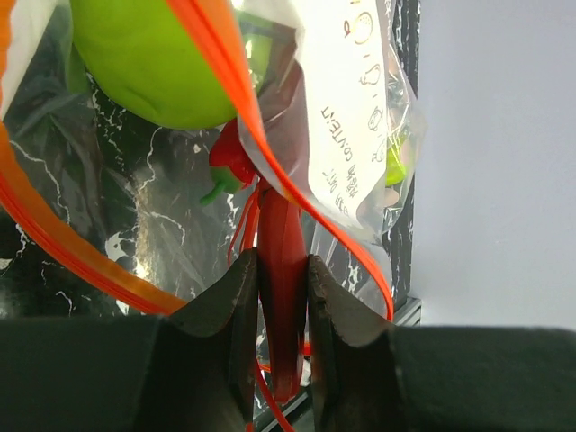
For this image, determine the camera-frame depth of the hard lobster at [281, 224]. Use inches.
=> 4.9 inches
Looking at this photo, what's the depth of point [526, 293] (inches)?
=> 24.8 inches
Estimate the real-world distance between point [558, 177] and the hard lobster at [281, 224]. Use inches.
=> 25.4 inches
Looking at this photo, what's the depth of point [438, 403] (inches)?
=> 1.2 inches
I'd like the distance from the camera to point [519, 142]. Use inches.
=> 23.7 inches
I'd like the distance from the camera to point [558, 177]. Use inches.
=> 22.8 inches
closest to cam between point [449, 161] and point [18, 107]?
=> Point [18, 107]
